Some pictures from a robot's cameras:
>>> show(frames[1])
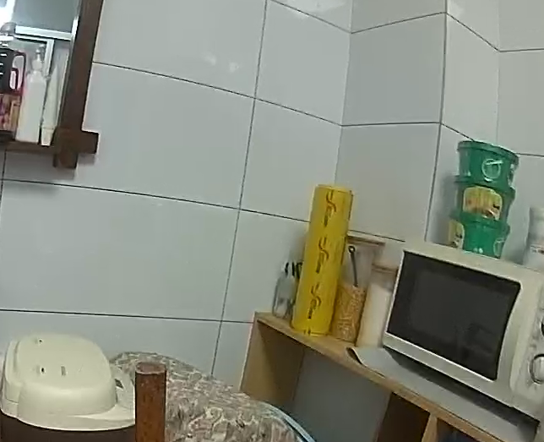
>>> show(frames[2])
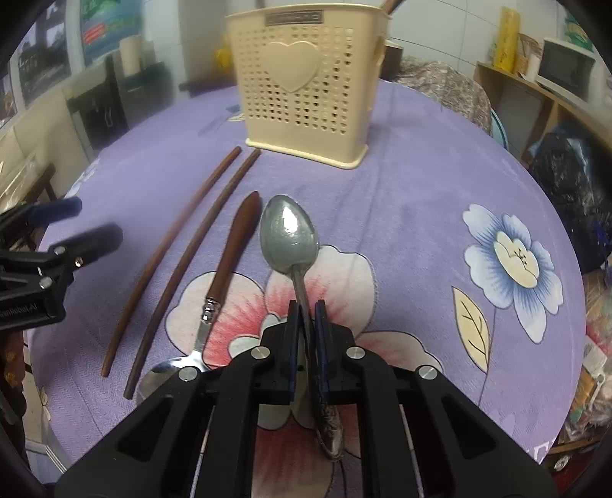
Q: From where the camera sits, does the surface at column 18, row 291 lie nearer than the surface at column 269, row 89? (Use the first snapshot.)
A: Yes.
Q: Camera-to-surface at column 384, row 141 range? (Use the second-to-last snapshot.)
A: 1.36 m.
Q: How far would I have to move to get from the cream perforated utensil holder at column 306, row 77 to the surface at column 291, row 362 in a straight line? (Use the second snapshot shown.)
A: 0.20 m.
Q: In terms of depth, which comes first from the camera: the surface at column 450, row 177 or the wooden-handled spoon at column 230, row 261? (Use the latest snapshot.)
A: The wooden-handled spoon at column 230, row 261.
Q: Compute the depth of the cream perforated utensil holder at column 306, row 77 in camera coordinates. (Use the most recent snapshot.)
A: 0.16 m.
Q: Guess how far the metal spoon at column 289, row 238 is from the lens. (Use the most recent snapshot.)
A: 0.14 m.
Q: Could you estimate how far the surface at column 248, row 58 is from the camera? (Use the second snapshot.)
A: 0.16 m.
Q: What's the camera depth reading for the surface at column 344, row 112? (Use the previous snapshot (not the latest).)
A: 1.51 m.
